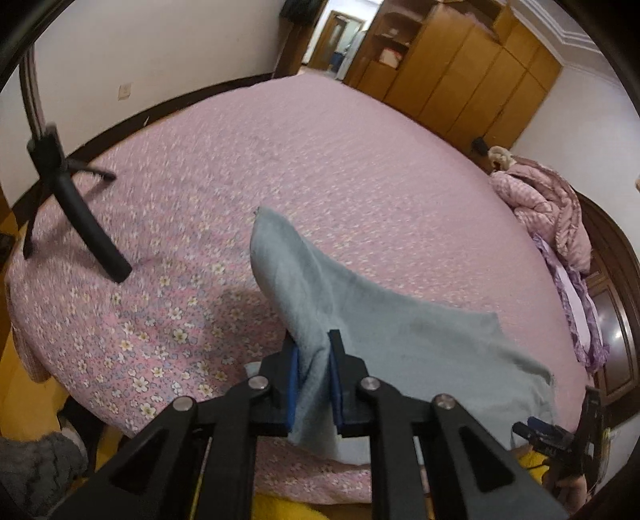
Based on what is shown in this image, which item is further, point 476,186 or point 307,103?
point 476,186

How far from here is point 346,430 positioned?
6.6 cm

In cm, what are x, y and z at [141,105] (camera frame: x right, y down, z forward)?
(-119.1, -118.0, 109.3)

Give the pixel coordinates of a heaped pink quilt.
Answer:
[548,208]

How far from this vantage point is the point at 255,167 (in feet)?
0.971

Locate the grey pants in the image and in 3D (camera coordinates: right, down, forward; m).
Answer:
(400, 343), at (0.086, 0.068, 0.223)

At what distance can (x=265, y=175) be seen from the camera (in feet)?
0.962

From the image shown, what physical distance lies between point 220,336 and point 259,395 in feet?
0.354

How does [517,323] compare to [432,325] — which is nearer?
[432,325]

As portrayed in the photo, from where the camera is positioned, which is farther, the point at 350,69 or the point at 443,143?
the point at 350,69

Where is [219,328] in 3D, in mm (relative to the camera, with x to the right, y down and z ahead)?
(-69, 40, 172)

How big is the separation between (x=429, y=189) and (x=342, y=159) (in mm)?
241

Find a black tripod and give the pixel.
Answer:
(72, 199)

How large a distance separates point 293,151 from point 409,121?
43.06 inches

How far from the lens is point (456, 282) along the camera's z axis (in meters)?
0.325

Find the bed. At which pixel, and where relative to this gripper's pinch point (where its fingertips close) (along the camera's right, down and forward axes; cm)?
(320, 168), offset (1.3, -19.6, 22.2)

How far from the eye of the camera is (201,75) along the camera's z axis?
56.74 inches

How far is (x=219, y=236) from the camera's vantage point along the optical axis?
8.53 inches

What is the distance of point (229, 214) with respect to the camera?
0.236 meters

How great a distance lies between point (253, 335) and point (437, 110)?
315.0 cm

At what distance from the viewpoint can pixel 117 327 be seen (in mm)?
138
